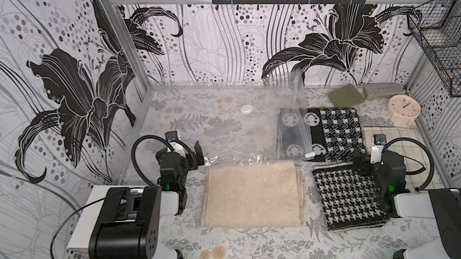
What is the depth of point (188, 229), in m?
0.852
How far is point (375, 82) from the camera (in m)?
1.264
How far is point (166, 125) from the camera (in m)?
1.116
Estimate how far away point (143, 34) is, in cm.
106.0
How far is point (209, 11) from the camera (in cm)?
99.9
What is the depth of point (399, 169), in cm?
71.5
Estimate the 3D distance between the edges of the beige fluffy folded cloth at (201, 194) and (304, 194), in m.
0.330
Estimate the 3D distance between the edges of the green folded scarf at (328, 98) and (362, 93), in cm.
14.7
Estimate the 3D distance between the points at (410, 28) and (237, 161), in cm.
79.0
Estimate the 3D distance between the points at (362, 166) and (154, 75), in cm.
93.6
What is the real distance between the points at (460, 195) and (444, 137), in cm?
60.7
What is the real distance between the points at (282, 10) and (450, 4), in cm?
57.4
